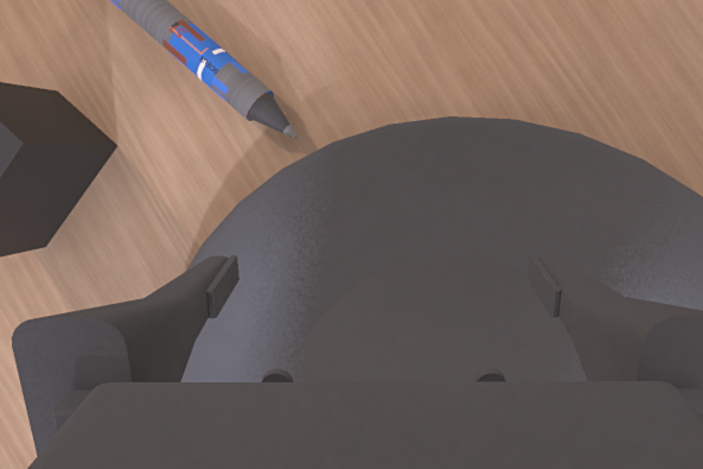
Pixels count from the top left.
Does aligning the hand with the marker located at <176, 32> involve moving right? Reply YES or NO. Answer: NO
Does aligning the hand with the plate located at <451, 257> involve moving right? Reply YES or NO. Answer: YES
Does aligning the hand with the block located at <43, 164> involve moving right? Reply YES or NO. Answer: NO
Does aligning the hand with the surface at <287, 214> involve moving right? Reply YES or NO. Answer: NO
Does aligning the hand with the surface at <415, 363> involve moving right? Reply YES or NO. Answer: YES
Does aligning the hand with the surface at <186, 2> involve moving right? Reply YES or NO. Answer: NO
